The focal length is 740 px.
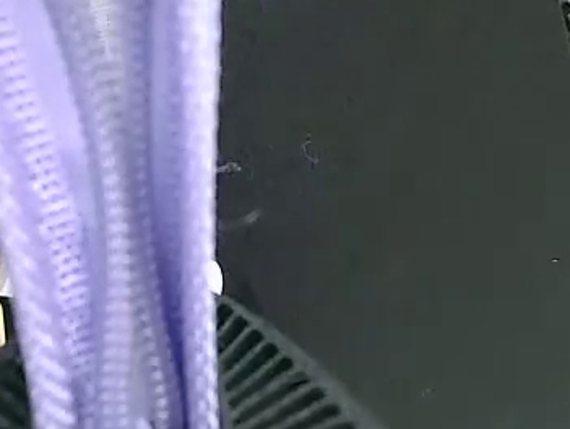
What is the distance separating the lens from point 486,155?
0.38 meters

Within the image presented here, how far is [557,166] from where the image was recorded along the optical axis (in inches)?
16.40

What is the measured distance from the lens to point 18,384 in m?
0.10

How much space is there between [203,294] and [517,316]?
0.34 m

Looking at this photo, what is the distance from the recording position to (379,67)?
340 mm

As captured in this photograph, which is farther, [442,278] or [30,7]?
[442,278]

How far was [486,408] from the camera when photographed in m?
0.40

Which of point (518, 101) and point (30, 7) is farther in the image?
point (518, 101)

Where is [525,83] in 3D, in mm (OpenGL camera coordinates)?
(122, 67, -397)

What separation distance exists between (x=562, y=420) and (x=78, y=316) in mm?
398

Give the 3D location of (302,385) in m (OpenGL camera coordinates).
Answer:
(0.002, -0.024, -0.105)

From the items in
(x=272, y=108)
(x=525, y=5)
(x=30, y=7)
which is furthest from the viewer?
(x=525, y=5)

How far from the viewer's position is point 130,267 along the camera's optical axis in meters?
0.09

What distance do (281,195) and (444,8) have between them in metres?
0.13

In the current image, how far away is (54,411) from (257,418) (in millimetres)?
27

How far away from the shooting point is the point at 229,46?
29.4 centimetres

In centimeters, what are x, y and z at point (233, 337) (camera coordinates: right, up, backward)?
(-0.8, -1.9, -11.4)

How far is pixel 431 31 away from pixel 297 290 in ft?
0.46

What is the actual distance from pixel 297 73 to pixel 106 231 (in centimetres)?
23.3

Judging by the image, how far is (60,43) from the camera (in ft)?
0.28

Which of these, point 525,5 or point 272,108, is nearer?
point 272,108

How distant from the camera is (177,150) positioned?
0.301ft

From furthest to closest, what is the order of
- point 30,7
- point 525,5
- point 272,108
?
point 525,5 → point 272,108 → point 30,7
